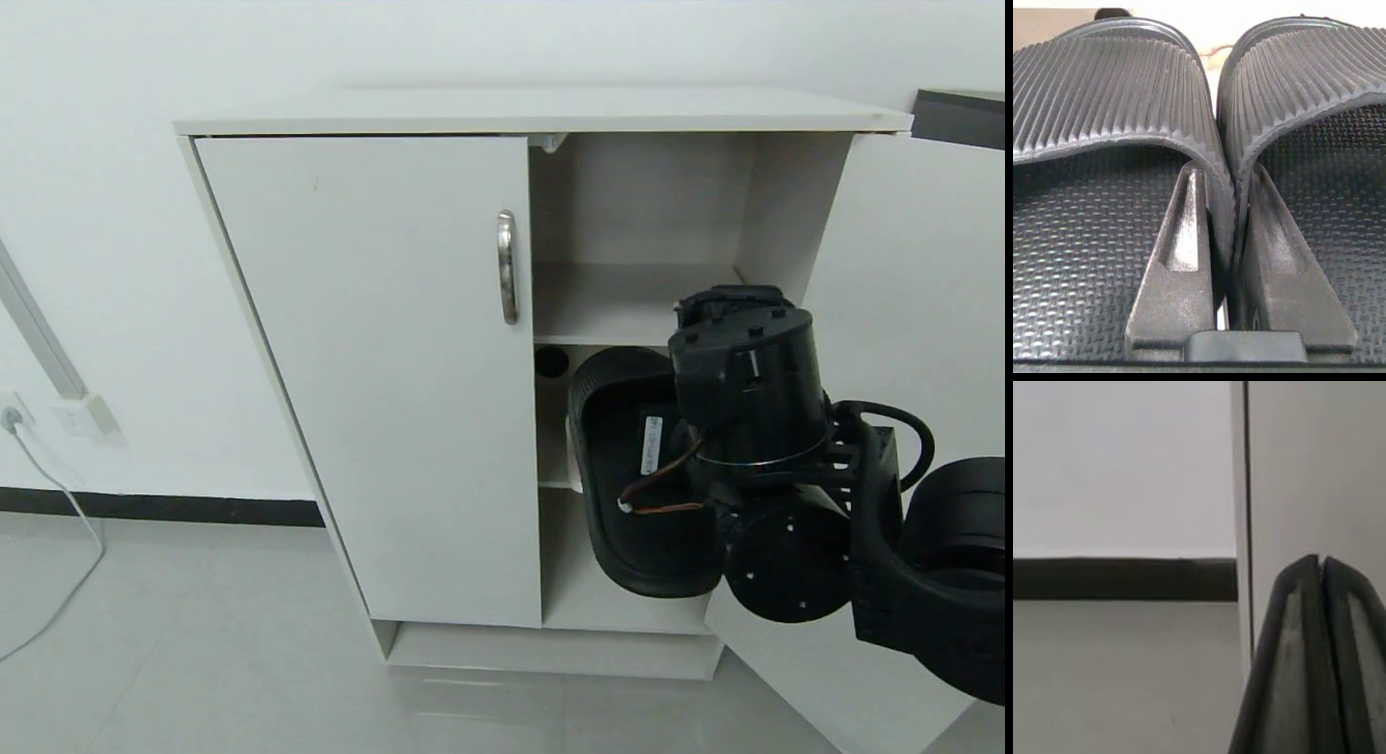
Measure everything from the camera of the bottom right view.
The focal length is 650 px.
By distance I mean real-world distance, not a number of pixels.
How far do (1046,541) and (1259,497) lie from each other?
43.1cm

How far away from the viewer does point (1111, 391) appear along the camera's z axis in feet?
2.29

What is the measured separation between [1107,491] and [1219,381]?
18.6 centimetres

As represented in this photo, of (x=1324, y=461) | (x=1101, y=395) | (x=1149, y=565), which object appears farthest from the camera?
(x=1149, y=565)

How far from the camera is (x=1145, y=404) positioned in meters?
0.70

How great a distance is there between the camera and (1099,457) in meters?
0.75

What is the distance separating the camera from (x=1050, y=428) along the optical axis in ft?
2.40

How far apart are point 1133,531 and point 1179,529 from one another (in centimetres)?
5.5

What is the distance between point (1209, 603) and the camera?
84.8cm

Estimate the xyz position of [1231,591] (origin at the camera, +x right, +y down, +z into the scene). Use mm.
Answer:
(41, 31, 836)

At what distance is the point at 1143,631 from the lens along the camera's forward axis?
2.689ft

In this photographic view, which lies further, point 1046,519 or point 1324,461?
point 1046,519

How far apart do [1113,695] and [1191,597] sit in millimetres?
170

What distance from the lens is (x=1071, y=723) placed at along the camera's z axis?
71.9cm

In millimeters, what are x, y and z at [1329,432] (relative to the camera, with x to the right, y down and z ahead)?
(84, -87, 424)

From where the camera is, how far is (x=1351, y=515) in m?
0.46

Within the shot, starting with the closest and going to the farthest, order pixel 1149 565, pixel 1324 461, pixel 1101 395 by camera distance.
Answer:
pixel 1324 461 → pixel 1101 395 → pixel 1149 565

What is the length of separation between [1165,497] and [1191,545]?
0.237 feet

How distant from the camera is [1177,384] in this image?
685mm

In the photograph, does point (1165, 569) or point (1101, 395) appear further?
point (1165, 569)

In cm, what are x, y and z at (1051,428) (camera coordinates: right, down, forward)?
(-15.5, -14.7, 73.1)

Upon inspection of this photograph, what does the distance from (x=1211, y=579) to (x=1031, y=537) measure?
0.22 m
